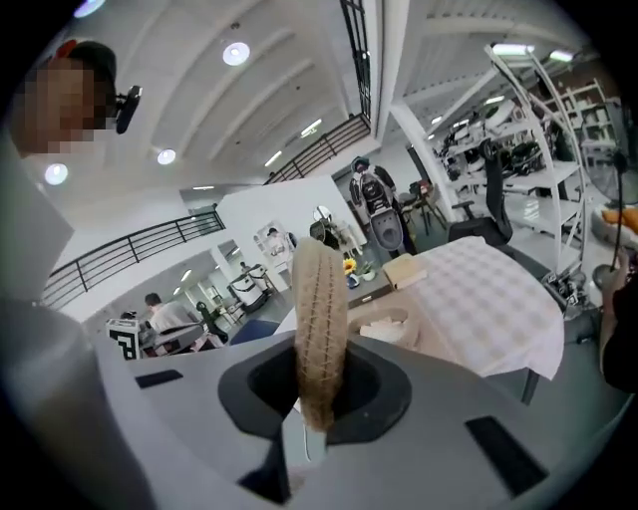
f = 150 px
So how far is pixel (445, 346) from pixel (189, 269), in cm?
597.2cm
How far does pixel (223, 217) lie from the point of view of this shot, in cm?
442.7cm
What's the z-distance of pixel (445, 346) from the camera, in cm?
28.6cm
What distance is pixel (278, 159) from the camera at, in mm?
5356mm
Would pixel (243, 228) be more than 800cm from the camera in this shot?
No
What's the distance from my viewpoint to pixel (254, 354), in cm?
6.7cm
